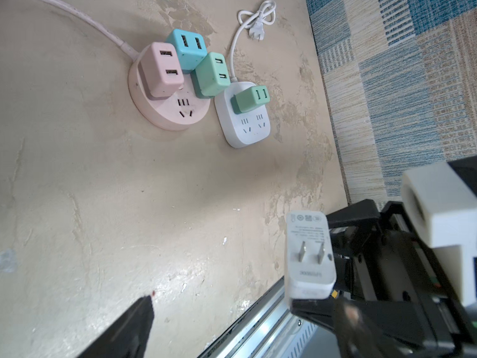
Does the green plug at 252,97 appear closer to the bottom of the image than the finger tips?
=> no
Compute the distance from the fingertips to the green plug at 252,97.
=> ~0.251 metres
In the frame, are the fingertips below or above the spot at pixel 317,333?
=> above
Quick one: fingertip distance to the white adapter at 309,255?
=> ~0.073 metres
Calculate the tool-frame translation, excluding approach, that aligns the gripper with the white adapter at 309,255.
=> right by 0.048 metres; down by 0.034 metres
